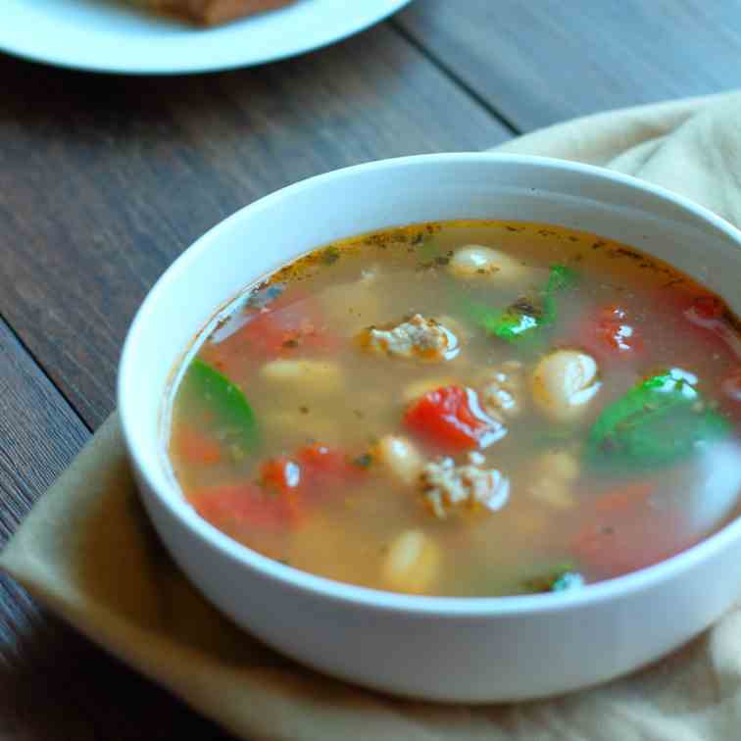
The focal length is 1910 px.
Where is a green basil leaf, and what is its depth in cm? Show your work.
Location: (655, 423)
Endpoints: (587, 445), (716, 413)
Apparent size = sqrt((716 - 587)**2 + (445 - 413)**2) = 133 px
Real size ~ 2.7 cm
Distance from the camera = focal length * real size / apparent size = 1910 * 2.7 / 133 = 38.8 cm
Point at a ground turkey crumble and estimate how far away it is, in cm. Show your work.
Location: (413, 340)
Endpoints: (361, 337), (457, 342)
Apparent size = sqrt((457 - 361)**2 + (342 - 337)**2) = 96 px
Real size ~ 2.0 cm
Distance from the camera = focal length * real size / apparent size = 1910 * 2.0 / 96 = 39.8 cm
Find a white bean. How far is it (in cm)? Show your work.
Location: (305, 374)
Endpoints: (260, 370), (343, 379)
Apparent size = sqrt((343 - 260)**2 + (379 - 370)**2) = 83 px
Real size ~ 1.7 cm
Distance from the camera = focal length * real size / apparent size = 1910 * 1.7 / 83 = 39.1 cm
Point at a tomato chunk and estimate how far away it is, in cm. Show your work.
Location: (273, 336)
Endpoints: (204, 356), (325, 321)
Apparent size = sqrt((325 - 204)**2 + (356 - 321)**2) = 126 px
Real size ~ 2.7 cm
Distance from the camera = focal length * real size / apparent size = 1910 * 2.7 / 126 = 40.9 cm
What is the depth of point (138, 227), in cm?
48.6
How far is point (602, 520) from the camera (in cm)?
36.4
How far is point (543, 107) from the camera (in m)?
0.525
